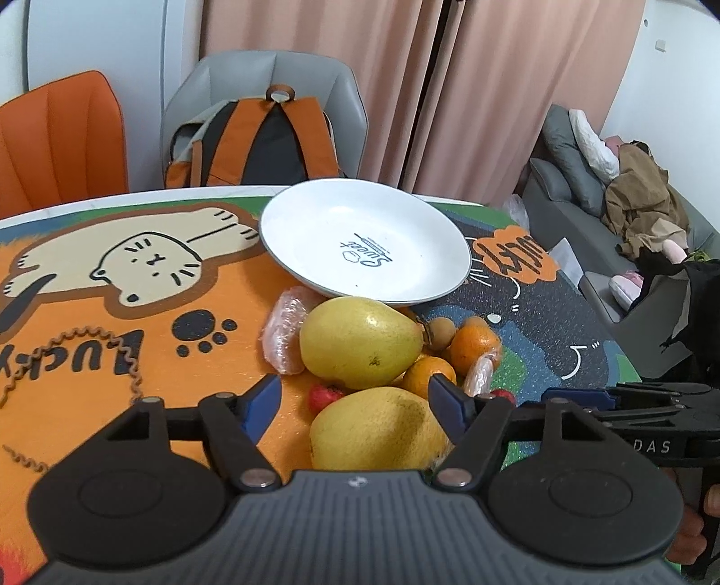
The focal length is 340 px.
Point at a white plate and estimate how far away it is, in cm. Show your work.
Position in the image: (346, 236)
Endpoints: (259, 226), (470, 255)
Span in pixels = sqrt((470 - 259)^2 + (255 - 226)^2) = 213 px
Physical span ≈ 20.4 cm
Depth = focal length * physical span / span in pixels = 340 * 20.4 / 213 = 32.6 cm
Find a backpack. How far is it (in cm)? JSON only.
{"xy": [253, 141], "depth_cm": 58.8}
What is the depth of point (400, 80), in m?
1.246
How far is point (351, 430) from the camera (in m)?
0.160
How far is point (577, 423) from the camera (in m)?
0.076
